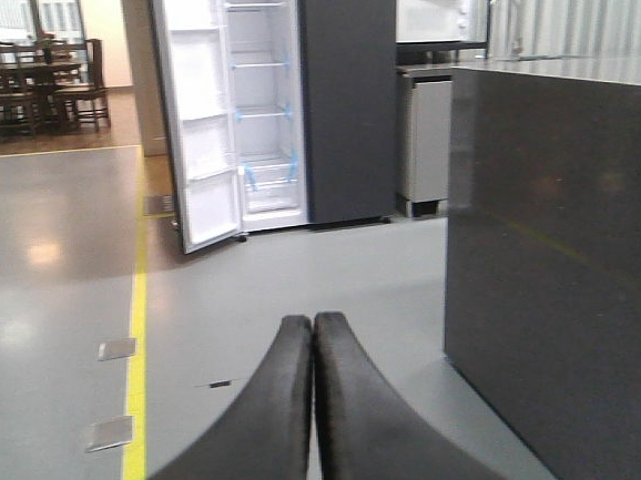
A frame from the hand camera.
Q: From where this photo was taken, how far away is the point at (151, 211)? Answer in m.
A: The camera is 3.31m from the point at (151, 211).
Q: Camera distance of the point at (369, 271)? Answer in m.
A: About 2.37m.
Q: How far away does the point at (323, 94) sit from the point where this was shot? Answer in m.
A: That's 2.63m.
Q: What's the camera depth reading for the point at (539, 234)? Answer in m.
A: 1.22m.
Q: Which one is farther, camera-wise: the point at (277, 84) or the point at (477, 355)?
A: It's the point at (277, 84).
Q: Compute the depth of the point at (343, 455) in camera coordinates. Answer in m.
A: About 0.07m.
